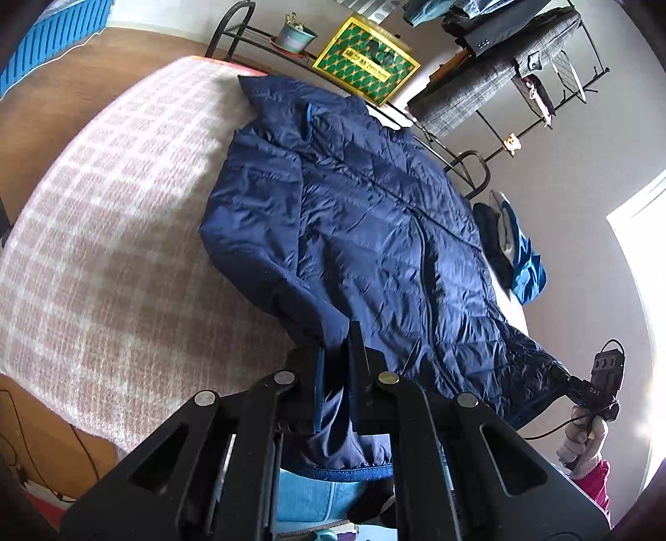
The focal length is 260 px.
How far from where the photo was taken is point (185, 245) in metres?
0.20

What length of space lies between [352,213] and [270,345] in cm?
18.2

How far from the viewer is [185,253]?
20.3cm

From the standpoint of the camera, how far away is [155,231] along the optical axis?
195mm

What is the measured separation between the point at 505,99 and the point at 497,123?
0.18 metres

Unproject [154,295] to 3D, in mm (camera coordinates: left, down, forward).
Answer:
(149, 25, 174)

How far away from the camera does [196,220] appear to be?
221mm

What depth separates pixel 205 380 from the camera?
16.9 cm

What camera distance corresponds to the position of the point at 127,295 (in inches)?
6.28

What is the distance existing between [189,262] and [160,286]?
0.115 feet

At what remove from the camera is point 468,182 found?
3.857ft

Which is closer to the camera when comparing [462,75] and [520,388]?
[520,388]

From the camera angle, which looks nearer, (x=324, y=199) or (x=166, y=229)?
(x=166, y=229)

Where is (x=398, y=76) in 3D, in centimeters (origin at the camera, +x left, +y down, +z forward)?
(-23.6, -70.0, 74.5)

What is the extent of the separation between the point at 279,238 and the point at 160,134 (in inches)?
8.58

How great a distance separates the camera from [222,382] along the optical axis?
0.18m

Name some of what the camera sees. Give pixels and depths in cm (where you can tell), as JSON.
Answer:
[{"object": "navy quilted jacket", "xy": [366, 217], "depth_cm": 32.3}, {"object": "black metal rack", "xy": [249, 33]}, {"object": "yellow-green box", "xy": [366, 62], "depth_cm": 70.9}, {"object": "plant pot", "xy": [293, 35]}]

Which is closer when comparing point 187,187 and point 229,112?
point 187,187
